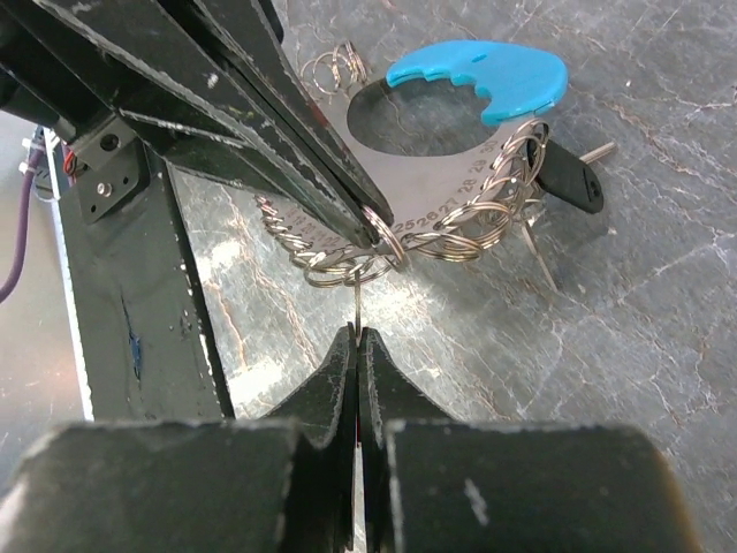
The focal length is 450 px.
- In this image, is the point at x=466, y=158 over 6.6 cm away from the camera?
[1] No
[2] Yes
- [2]
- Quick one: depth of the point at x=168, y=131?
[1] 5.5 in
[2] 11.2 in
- [1]
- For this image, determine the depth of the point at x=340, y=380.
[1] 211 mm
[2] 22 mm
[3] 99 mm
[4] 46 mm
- [3]
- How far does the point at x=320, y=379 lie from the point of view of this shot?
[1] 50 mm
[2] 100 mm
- [2]
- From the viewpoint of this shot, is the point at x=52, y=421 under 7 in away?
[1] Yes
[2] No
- [2]
